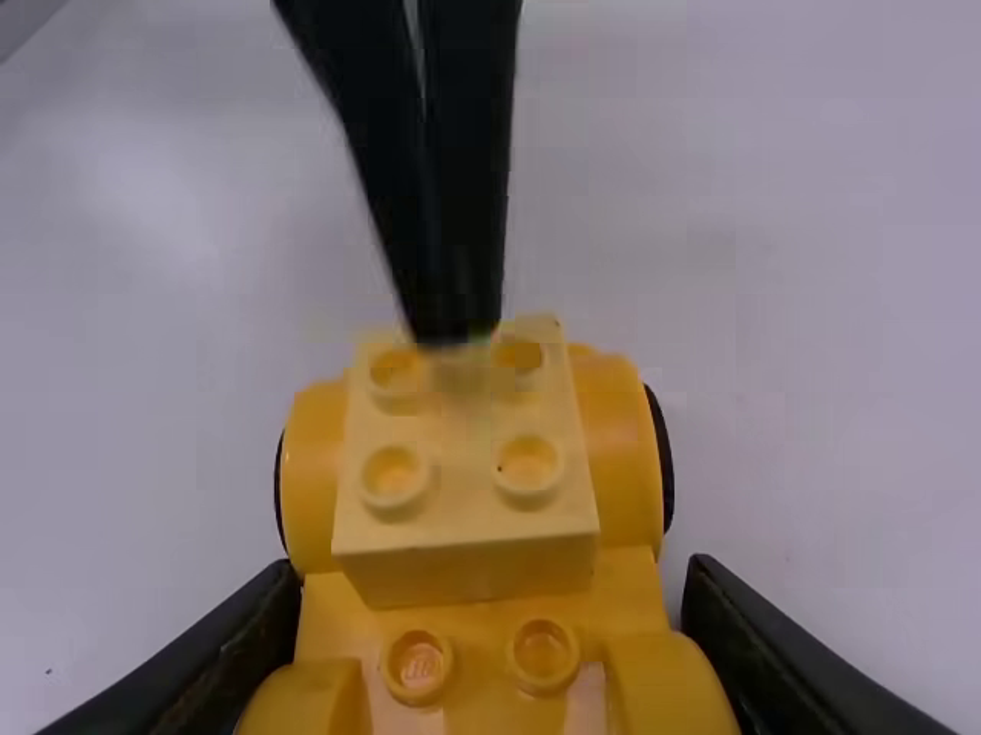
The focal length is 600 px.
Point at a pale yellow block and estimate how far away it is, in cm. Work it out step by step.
Position in the image: (463, 536)
Opposite edges: (339, 484), (584, 447)
Size in pixels = √((584 - 339)² + (484 - 447)²) = 248 px
True size ≈ 3.1 cm
Depth = focal length · true size / size in pixels = 600 · 3.1 / 248 = 7.5 cm
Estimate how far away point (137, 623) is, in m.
0.108
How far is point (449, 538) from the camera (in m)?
0.071
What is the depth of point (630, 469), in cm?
8.4
